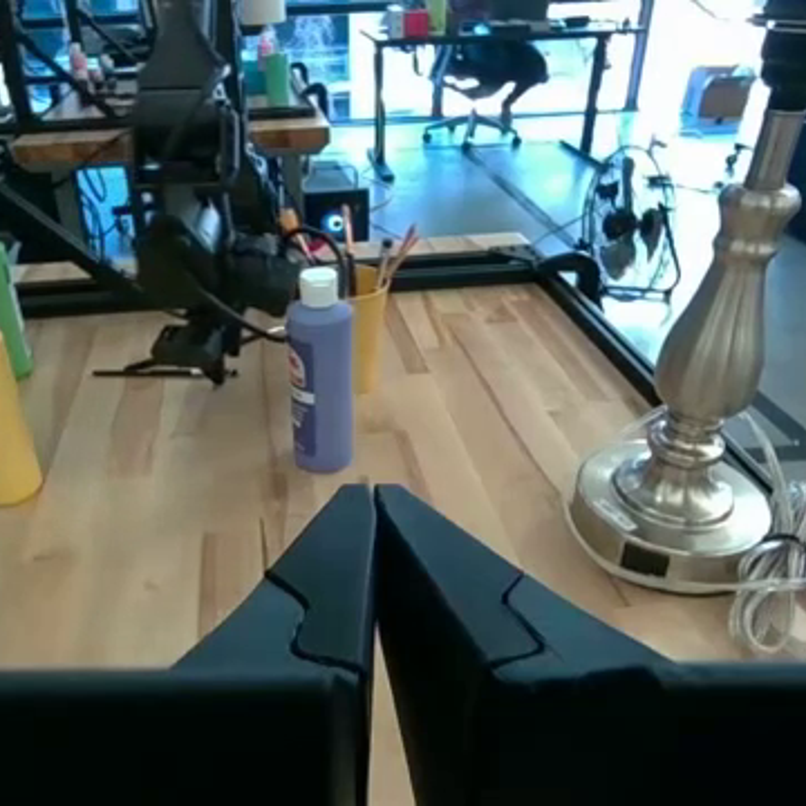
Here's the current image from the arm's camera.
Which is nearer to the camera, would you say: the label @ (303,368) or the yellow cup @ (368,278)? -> It's the label.
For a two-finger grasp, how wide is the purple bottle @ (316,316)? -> Maybe 4.4 centimetres.
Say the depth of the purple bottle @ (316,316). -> Close to 52.8 centimetres.
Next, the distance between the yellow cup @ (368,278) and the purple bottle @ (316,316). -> ~15.5 centimetres
